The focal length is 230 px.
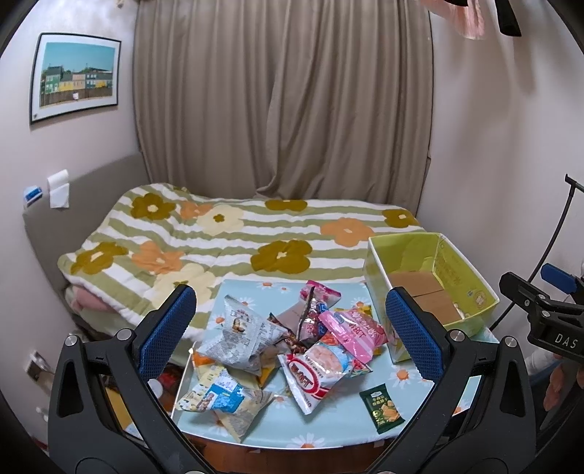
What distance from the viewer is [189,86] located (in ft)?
4.179

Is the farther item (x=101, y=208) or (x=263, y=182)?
(x=263, y=182)

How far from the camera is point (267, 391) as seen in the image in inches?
11.93

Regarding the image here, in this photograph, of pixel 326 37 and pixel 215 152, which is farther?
pixel 215 152

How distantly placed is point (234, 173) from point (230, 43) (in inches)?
38.39

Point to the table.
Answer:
(329, 430)

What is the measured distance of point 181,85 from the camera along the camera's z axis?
128.2 centimetres

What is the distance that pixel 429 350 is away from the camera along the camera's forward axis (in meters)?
0.066

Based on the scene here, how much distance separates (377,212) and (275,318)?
1.150 metres

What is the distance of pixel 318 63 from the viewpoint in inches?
47.13

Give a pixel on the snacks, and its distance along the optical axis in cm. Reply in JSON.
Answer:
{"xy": [288, 343], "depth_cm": 35.6}

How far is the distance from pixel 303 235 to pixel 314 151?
0.662 metres

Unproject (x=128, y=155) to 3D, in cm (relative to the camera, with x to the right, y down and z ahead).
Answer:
(-119.1, -48.8, 125.8)

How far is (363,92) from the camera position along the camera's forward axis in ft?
4.211

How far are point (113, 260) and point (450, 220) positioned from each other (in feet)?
5.873

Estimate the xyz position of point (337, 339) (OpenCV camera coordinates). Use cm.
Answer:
(7.6, 19.8, 34.0)

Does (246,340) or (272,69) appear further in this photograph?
(272,69)

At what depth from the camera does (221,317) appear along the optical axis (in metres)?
0.478

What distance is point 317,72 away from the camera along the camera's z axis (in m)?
1.227
